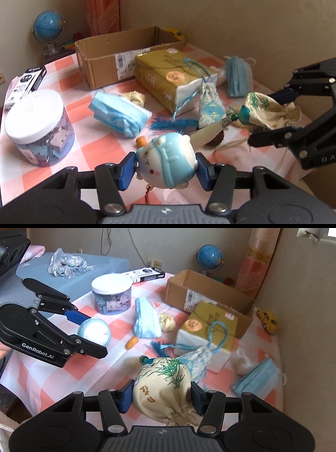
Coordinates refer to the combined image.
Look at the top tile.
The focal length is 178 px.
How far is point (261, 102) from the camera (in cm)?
18.2
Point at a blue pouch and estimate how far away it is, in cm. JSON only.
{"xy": [210, 106], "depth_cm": 25.8}
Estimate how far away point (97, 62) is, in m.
0.299
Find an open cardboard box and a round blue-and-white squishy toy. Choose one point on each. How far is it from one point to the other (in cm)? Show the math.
Open cardboard box: at (120, 61), depth ~ 32.6 cm
Round blue-and-white squishy toy: at (167, 163), depth ~ 12.4 cm
Offset in the image plane ~ 16.3 cm
Depth offset = 32.6 - 12.4 = 20.2 cm
Straight-line distance = sqrt(offset in the image plane**2 + depth offset**2) = sqrt(16.3**2 + 20.2**2) = 26.0 cm
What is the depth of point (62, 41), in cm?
104.8
